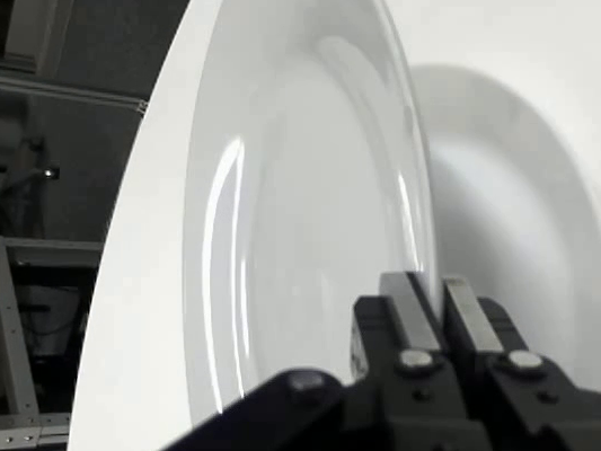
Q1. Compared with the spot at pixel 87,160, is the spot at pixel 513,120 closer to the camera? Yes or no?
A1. yes

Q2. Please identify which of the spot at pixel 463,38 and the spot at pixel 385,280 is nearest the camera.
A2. spot at pixel 385,280

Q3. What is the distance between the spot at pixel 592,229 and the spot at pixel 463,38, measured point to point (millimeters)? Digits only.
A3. 97

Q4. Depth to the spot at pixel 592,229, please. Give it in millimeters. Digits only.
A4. 234

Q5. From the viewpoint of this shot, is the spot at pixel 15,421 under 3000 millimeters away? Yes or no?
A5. yes

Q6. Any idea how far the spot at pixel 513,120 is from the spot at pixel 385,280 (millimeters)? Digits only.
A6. 111

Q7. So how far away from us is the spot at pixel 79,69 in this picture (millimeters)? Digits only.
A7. 3404

